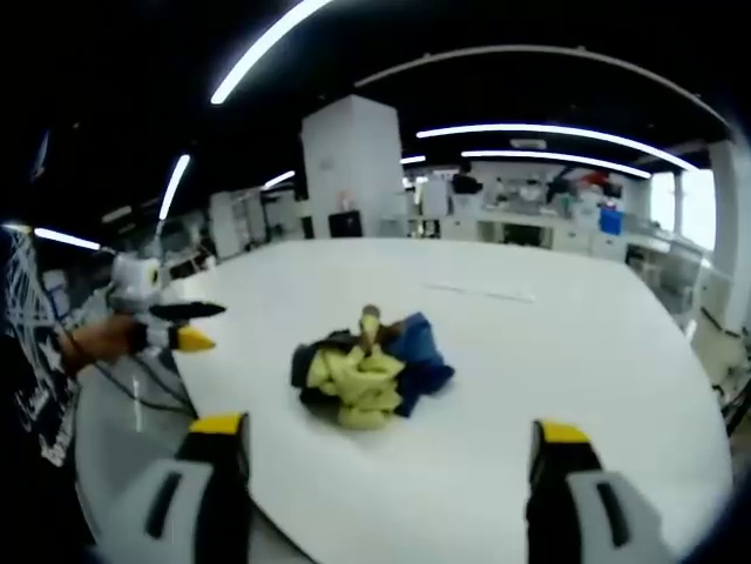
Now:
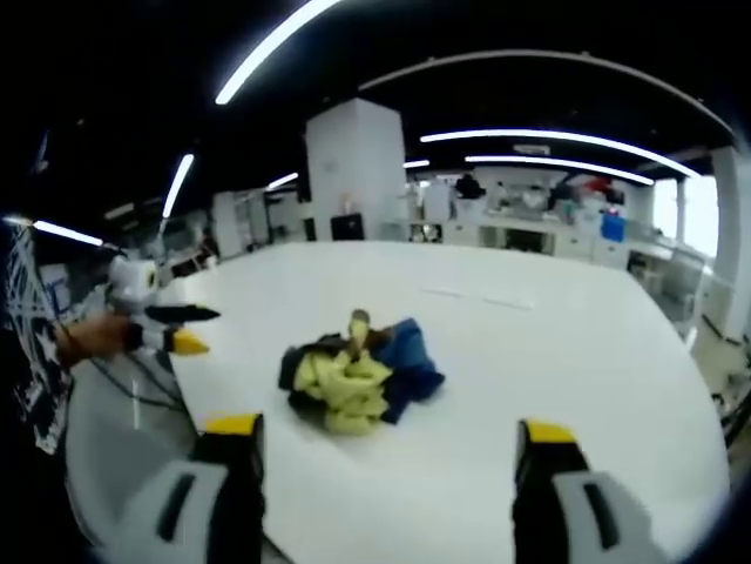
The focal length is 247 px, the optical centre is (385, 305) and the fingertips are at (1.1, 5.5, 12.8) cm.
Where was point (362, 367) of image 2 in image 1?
[374, 361]
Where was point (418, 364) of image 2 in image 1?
[428, 358]
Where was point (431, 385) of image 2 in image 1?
[441, 379]
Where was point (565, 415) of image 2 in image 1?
[572, 410]
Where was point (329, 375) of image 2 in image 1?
[343, 371]
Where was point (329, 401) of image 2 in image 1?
[343, 396]
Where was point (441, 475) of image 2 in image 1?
[456, 467]
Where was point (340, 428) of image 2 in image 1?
[354, 423]
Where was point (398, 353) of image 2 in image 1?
[409, 348]
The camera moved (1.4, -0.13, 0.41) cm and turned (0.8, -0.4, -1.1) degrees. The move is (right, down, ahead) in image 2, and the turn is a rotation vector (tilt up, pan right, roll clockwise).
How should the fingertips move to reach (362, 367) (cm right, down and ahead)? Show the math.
Same point in image 1: (374, 361)
Lens distortion: small
Corrected for the turn = (374, 361) rotated by (-0.8, 0.4, 1.1) degrees = (375, 364)
Parallax in x = 375 - 362 = 13 px
Pixels from centre = 375 - 385 = -10 px
Depth = (focal length × move right - pixels from centre × move ahead) / parallax = (247 × 1.4 - (-10) × 0.41) / 13 = (345.8 - (-4.1)) / 13 = 349.9 / 13 = 26.9 cm
Right of the camera ≈ -2.6 cm
Down from the camera ≈ 6.9 cm
From the fingertips = (right, down, depth) - fingertips = (-2.6, 6.9, 26.9) - (1.1, 5.5, 12.8) = (-3.7, 1.4, 14.1) cm
If I closed now, would that point be between the fingertips? no
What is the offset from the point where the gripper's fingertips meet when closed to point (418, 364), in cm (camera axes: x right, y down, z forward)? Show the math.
Same point in image 1: (428, 358)
Lens distortion: small
Corrected for the turn = (428, 358) rotated by (-0.8, 0.4, 1.1) degrees = (429, 363)
Parallax in x = 429 - 418 = 11 px
Pixels from centre = 429 - 385 = 44 px
Depth = (focal length × move right - pixels from centre × move ahead) / parallax = (247 × 1.4 - 44 × 0.41) / 11 = (345.8 - 18.04) / 11 = 327.76 / 11 = 29.8 cm
Right of the camera ≈ 4.1 cm
Down from the camera ≈ 7.4 cm
From the fingertips = (right, down, depth) - fingertips = (4.1, 7.4, 29.8) - (1.1, 5.5, 12.8) = (3.0, 1.9, 17.0) cm
If I closed now, would that point be between the fingertips? no
